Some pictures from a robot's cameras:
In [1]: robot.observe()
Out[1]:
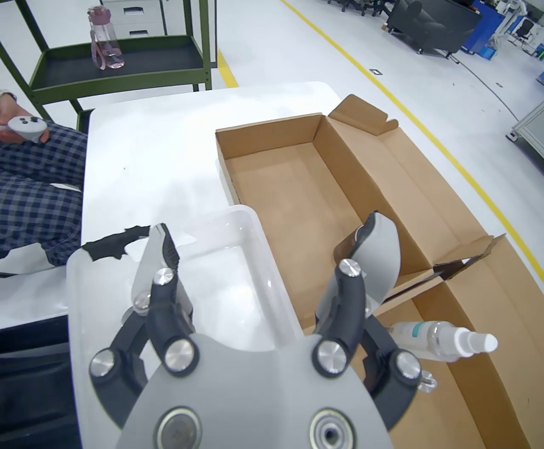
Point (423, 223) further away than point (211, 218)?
Yes.
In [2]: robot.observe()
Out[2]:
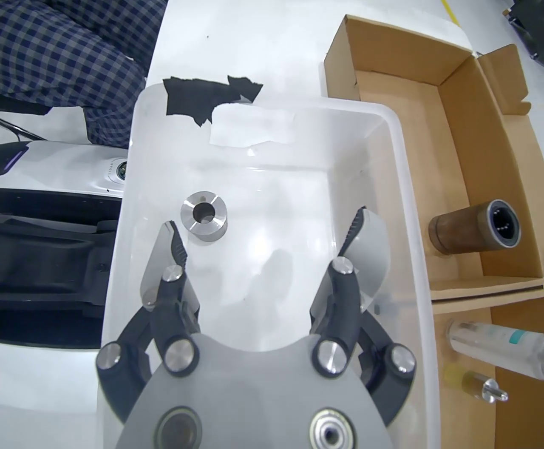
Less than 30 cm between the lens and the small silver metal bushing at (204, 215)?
Yes.
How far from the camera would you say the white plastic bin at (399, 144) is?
15.2 cm.
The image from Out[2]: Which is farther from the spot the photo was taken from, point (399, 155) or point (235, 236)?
Point (235, 236).
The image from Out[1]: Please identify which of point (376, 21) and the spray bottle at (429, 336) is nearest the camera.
The spray bottle at (429, 336).
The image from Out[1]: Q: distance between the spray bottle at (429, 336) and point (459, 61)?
469.5 cm.
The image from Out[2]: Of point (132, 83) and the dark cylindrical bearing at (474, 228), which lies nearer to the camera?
The dark cylindrical bearing at (474, 228).
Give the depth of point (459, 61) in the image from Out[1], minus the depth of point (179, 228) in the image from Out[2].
257.8 cm.
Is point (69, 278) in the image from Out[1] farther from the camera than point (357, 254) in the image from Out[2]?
Yes.
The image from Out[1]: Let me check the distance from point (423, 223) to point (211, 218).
33.6 cm.
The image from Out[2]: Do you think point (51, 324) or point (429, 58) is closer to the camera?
Point (429, 58).
